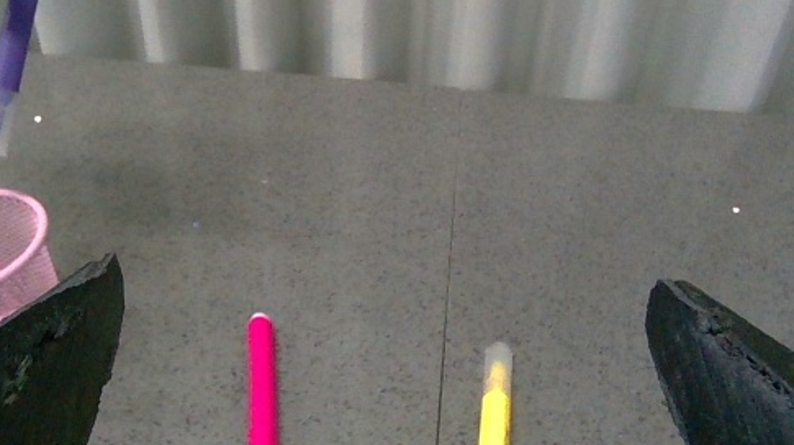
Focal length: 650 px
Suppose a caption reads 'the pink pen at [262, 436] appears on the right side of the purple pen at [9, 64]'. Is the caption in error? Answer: no
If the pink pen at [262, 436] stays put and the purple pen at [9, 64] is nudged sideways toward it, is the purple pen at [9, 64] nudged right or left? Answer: right
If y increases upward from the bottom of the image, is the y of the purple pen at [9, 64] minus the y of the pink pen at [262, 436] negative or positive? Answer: positive
